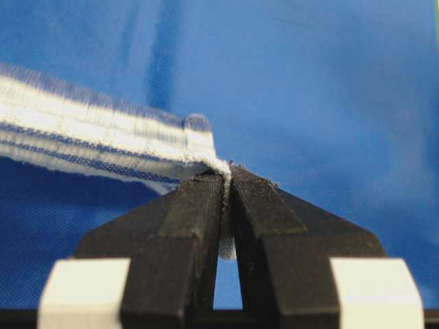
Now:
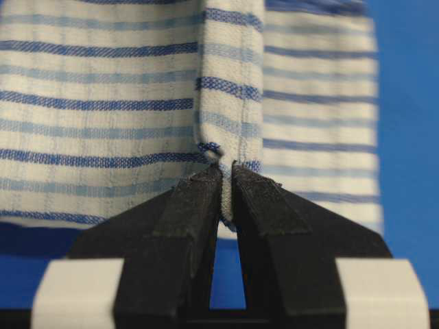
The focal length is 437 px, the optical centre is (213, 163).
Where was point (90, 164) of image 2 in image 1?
out of view
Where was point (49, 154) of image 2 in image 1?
out of view
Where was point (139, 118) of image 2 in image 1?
out of view
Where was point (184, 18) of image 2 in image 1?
out of view
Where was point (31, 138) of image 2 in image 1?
out of view
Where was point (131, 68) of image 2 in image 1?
out of view
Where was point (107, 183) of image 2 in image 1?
out of view
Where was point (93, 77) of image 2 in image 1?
out of view
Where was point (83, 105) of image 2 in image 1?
out of view
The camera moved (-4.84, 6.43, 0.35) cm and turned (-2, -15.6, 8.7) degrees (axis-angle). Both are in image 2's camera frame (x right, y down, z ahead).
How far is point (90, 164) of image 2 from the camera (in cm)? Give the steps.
Match in image 1: out of view, so can't triangulate
Estimated depth ~ 19.9 cm
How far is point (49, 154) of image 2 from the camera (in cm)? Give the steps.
Match in image 1: out of view, so can't triangulate
Estimated depth ~ 19.9 cm
